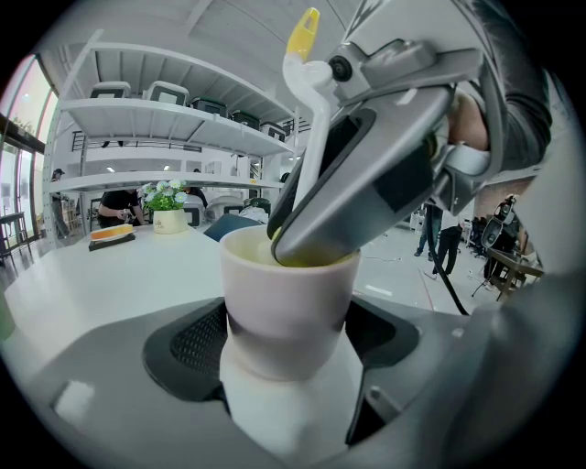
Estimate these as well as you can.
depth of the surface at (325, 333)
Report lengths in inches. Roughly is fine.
Around 2 inches.

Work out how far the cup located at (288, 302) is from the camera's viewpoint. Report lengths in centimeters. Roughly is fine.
Somewhere near 5 centimeters.

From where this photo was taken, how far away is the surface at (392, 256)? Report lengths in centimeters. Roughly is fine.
The camera is 220 centimeters from the surface at (392, 256).

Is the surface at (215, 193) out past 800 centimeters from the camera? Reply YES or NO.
NO

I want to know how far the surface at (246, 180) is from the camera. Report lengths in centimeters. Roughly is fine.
It's roughly 105 centimeters from the lens.

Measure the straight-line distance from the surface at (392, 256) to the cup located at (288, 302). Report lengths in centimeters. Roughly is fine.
Looks like 289 centimeters.

